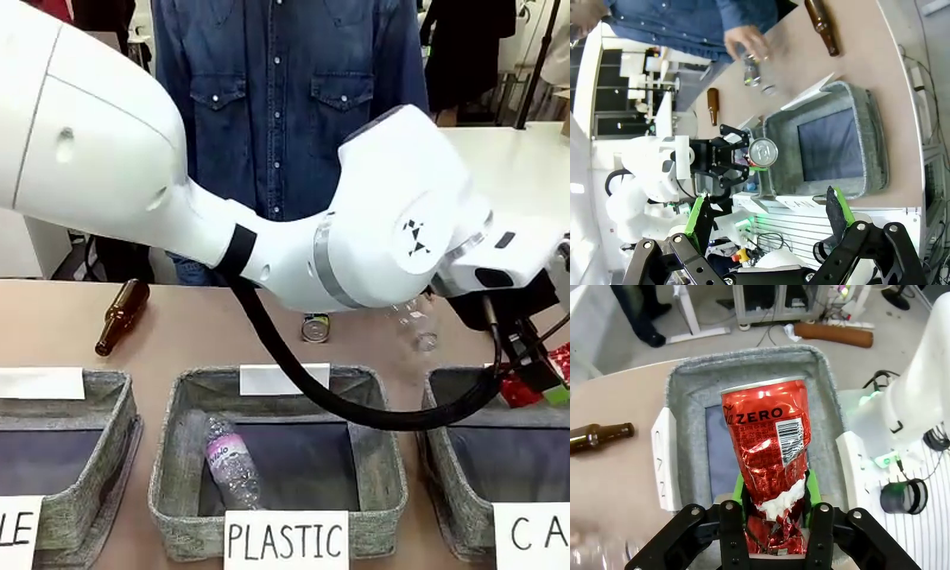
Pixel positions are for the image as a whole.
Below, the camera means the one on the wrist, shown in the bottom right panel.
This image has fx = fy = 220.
### the camera and the surface at [783, 404] more than 0.17 m apart?
nope

### Compare the crushed red Zero can at [769, 439] with the CAN basket at [749, 358]: which one is closer to the camera?
the crushed red Zero can

### How far away does the surface at [733, 344] sit from the point where this was shot?
1.41 m

### Could you estimate how far the surface at [583, 499] is from the camera?
0.31 m

### Distance of the surface at [831, 338] from the lens?
1.40 m

### Guess how far the surface at [899, 366] is from the lens.
1.37 m

